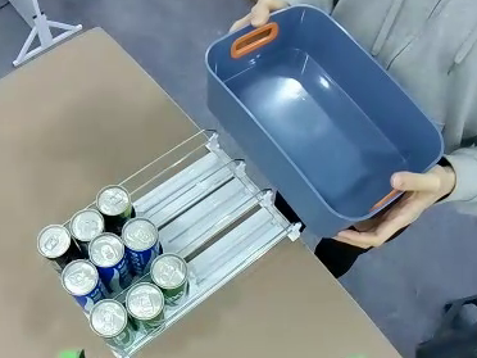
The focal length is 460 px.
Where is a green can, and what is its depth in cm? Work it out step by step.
Location: (144, 300)
Edges: (126, 307), (163, 307)
Size in pixels = 163 - 126 = 37 px
Actual size: about 5.0 cm
Distance from the camera = focal length * actual size / size in pixels = 460 * 5.0 / 37 = 62.2 cm
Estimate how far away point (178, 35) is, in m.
2.120
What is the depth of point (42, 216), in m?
0.803
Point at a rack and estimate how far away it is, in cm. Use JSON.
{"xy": [214, 218], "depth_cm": 80.9}
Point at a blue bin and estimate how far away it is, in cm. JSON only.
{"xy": [312, 108], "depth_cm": 62.0}
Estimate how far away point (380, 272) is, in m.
1.771
